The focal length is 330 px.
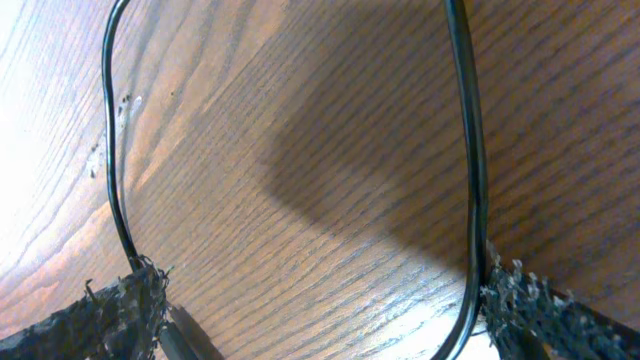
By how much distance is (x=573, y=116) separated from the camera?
0.279 ft

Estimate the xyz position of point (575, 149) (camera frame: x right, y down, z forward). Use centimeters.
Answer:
(6.9, -0.8, 8.5)

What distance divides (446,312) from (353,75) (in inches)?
3.41

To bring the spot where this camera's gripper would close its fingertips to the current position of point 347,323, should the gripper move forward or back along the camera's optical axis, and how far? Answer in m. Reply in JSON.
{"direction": "forward", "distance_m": 0.029}

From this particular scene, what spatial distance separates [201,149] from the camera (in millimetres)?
162

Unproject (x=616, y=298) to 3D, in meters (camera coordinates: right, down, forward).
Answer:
(0.077, 0.031, 0.082)

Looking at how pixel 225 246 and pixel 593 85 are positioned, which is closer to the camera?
pixel 593 85

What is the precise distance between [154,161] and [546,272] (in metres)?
0.186

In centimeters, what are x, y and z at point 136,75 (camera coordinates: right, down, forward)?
(-10.6, -6.1, 19.0)

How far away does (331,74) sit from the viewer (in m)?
0.122

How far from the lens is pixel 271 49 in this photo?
137mm

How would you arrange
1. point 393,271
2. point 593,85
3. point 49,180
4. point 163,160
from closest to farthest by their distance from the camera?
point 593,85 < point 393,271 < point 163,160 < point 49,180

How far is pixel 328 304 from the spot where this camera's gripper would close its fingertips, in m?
0.036

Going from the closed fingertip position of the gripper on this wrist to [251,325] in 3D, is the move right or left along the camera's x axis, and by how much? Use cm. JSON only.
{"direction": "left", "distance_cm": 3.0}

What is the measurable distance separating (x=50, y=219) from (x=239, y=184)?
219 mm

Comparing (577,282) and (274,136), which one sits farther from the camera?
(274,136)

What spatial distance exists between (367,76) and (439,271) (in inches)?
2.78

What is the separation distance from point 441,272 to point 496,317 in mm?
20

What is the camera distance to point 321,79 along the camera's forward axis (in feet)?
0.409

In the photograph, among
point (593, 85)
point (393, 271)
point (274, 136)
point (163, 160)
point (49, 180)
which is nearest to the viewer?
point (593, 85)

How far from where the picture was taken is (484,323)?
3.89 inches

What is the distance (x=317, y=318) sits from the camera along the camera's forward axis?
0.429 ft

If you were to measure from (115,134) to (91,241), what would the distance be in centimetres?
8.3

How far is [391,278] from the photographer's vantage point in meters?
0.114

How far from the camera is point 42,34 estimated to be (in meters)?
0.256

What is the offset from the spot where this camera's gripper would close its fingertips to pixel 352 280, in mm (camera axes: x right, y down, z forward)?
(14, 3, 27)

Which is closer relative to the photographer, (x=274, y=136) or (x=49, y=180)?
(x=274, y=136)
